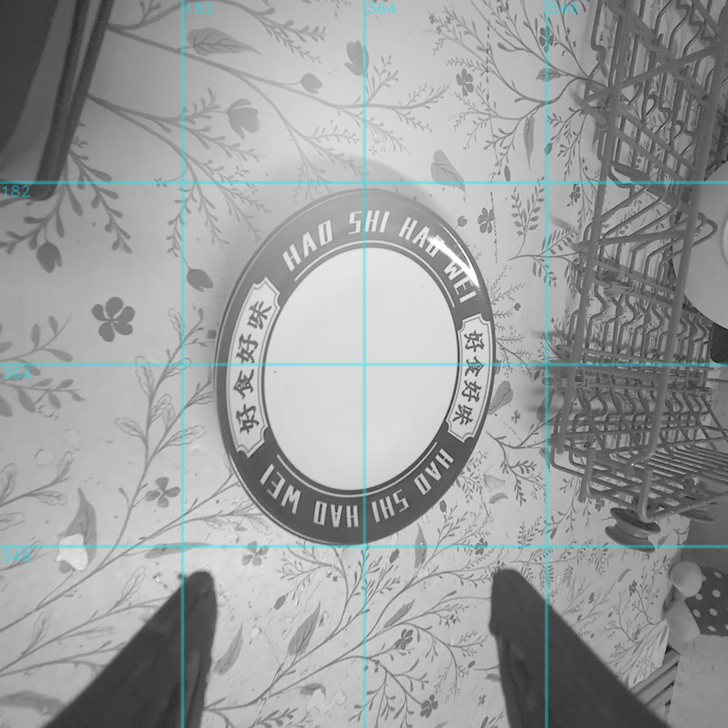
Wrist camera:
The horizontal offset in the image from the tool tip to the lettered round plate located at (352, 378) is 0.7 centimeters left.
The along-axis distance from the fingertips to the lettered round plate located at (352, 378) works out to 13.5 centimeters.
